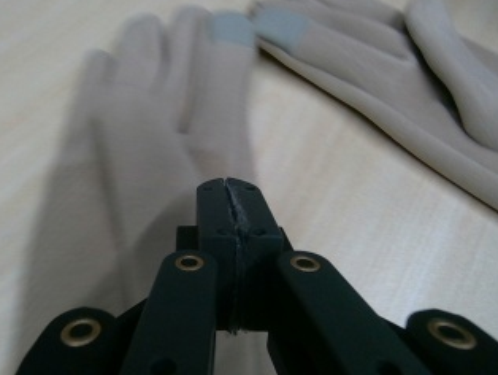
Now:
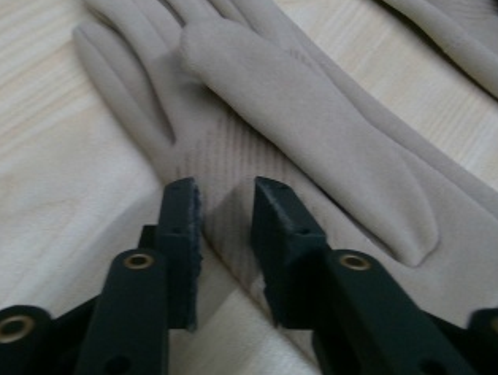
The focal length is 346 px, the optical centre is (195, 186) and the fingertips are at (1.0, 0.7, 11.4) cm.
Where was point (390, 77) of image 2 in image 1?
[347, 171]
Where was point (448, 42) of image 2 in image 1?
[395, 131]
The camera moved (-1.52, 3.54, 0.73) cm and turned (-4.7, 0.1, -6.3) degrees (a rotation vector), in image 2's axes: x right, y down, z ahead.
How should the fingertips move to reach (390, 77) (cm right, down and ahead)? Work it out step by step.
Match in image 1: (347, 171)
Lens distortion: small
Corrected for the turn = (347, 171) rotated by (4.7, -0.1, 6.3) degrees = (349, 159)
Shift in y = 159 - 77 = 82 px
Pixels from centre = 159 - 186 = -27 px
Depth = (focal length * move down - pixels from centre * move ahead) / shift = (346 * 3.54 - (-27) * 0.73) / 82 = (1224.84 - (-19.71)) / 82 = 1244.55 / 82 = 15.2 cm
Right of the camera = (x - centre x) * depth / focal length = (390 - 195) * 15.2 / 346 = 8.6 cm
Down from the camera = (y - centre y) * depth / focal length = (77 - 186) * 15.2 / 346 = -4.8 cm
Offset = (right, down, depth) - fingertips = (8.6, -4.8, 15.2) - (1.0, 0.7, 11.4) = (7.6, -5.5, 3.8) cm
If I closed now, would that point be between the fingertips? no
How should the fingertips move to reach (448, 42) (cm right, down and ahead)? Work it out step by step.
Match in image 1: (395, 131)
Lens distortion: small
Corrected for the turn = (395, 131) rotated by (4.7, -0.1, 6.3) degrees = (403, 124)
Shift in y = 124 - 42 = 82 px
Pixels from centre = 124 - 186 = -62 px
Depth = (focal length * move down - pixels from centre * move ahead) / shift = (346 * 3.54 - (-62) * 0.73) / 82 = (1224.84 - (-45.26)) / 82 = 1270.1 / 82 = 15.5 cm
Right of the camera ~ 11.5 cm
Down from the camera ~ -6.5 cm
Offset = (right, down, depth) - fingertips = (11.5, -6.5, 15.5) - (1.0, 0.7, 11.4) = (10.5, -7.2, 4.1) cm
If I closed now, would that point be between the fingertips? no
